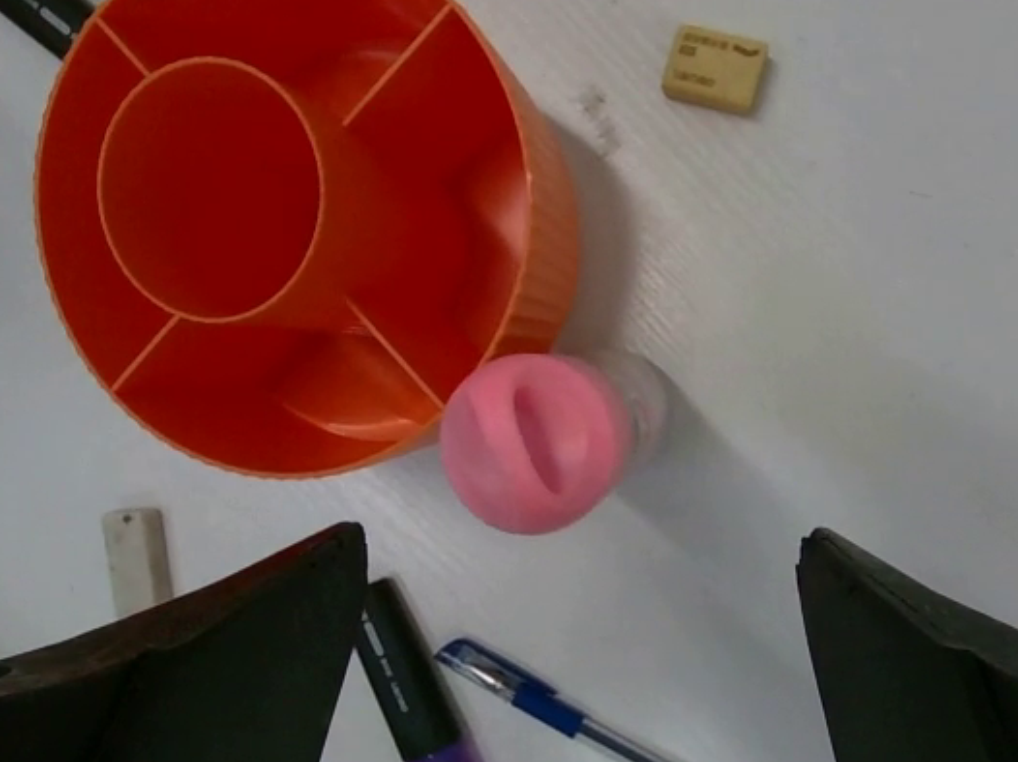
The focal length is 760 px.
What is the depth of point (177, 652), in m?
0.086
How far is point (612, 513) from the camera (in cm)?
29.7
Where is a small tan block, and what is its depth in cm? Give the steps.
Location: (715, 68)
Endpoints: (669, 58), (759, 80)
Size in pixels = sqrt((759 - 669)^2 + (80 - 58)^2) = 93 px
True size ≈ 3.2 cm
Depth = focal length * true size / size in pixels = 760 * 3.2 / 93 = 26.2 cm
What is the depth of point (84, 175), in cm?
22.5
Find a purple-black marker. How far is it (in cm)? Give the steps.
Location: (434, 749)
Endpoints: (385, 718), (445, 691)
Size in pixels = sqrt((445 - 385)^2 + (718 - 691)^2) = 66 px
True size ≈ 2.6 cm
Depth = focal length * true size / size in pixels = 760 * 2.6 / 66 = 29.9 cm
